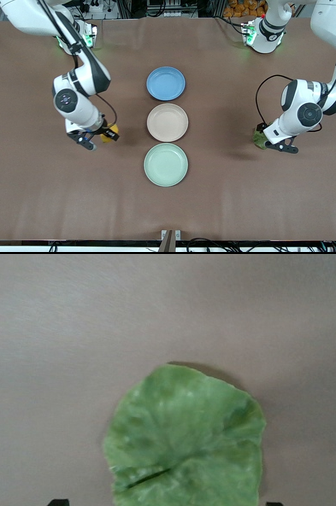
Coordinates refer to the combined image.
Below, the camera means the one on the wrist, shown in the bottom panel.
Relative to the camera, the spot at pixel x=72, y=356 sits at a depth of 8.3 inches.
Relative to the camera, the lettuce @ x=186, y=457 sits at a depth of 8.1 inches.
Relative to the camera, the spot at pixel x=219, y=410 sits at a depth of 7.7 inches.
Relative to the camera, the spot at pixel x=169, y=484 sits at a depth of 8.3 inches.
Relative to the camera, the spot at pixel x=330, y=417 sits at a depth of 8.0 inches.
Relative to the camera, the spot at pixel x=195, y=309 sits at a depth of 7.7 inches.
